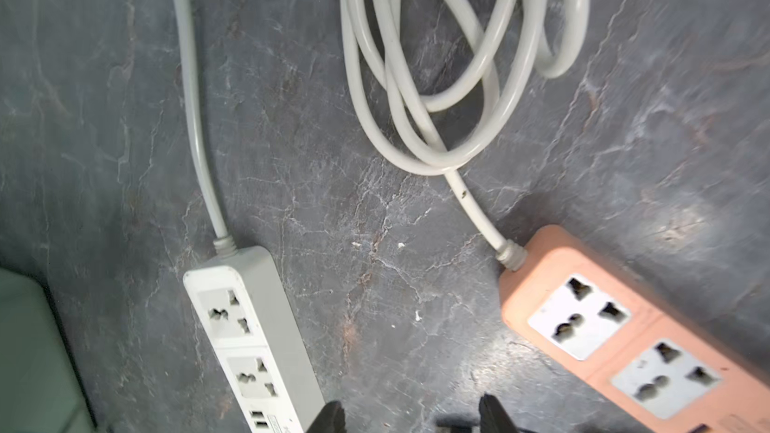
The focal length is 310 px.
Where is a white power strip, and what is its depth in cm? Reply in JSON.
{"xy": [236, 291], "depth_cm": 20.2}
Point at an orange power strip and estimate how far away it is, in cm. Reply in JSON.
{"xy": [576, 306], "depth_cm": 14.9}
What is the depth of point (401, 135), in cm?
15.6
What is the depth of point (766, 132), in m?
0.135
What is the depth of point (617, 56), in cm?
13.9
